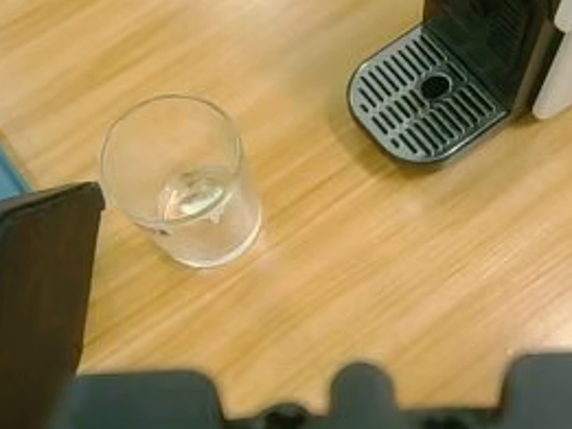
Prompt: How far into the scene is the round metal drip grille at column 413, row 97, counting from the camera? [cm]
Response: 39.8 cm.

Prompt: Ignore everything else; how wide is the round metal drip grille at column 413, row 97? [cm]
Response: 7.9 cm.

